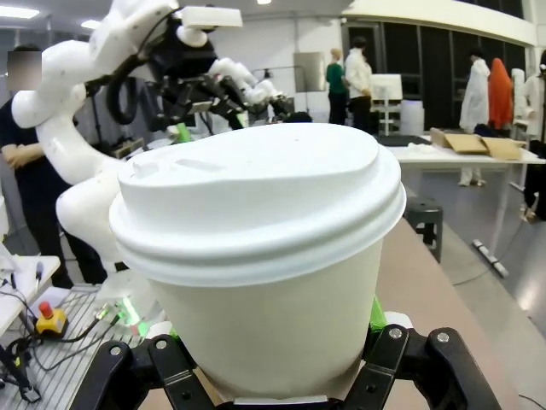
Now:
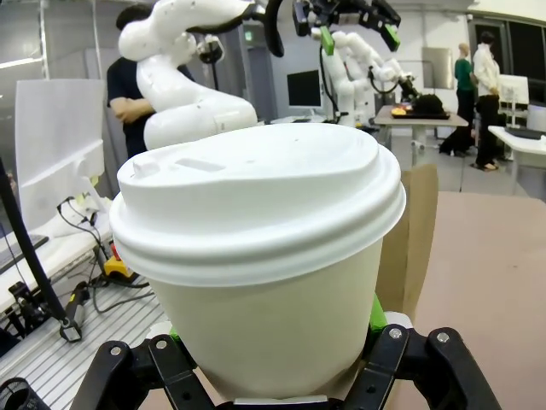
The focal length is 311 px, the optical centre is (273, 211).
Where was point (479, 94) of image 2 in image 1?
[351, 96]
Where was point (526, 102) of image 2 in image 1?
[400, 97]
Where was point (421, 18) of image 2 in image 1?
[293, 24]
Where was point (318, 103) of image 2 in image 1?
[193, 124]
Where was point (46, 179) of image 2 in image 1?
out of view
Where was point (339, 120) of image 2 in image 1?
hidden
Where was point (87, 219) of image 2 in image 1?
[7, 282]
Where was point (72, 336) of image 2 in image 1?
[32, 396]
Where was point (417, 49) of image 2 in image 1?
[289, 56]
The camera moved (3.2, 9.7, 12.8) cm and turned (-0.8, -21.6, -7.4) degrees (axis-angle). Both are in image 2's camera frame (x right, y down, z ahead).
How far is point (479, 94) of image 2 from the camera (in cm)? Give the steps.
Match in image 1: (351, 96)
Lens distortion: too large to triangulate
Depth ≈ 311.7 cm
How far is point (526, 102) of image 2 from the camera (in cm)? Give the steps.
Match in image 1: (400, 97)
Lens distortion: too large to triangulate
Depth ≈ 326.3 cm
